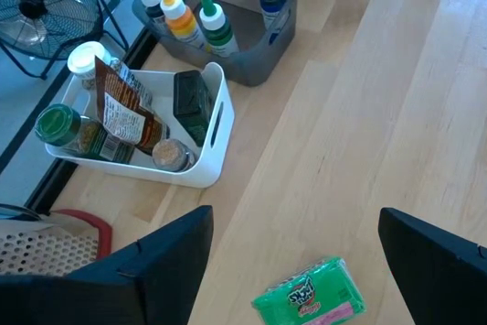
Whether the green packet at (310, 295) is to the gripper's right. Write 1 for yes and 0 for no.
Answer:
1
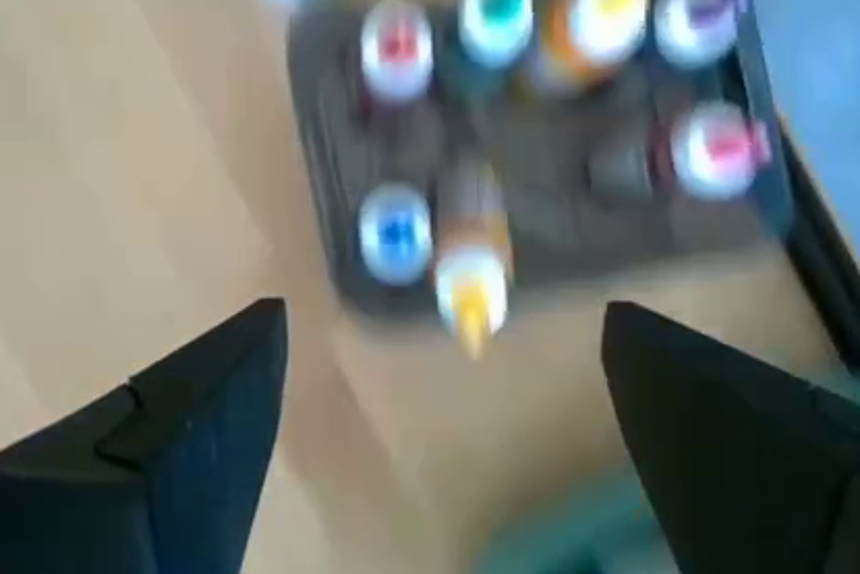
Whether the yellow bottle at (473, 270) is to the gripper's right. Write 1 for yes and 0 for no.
Answer:
1
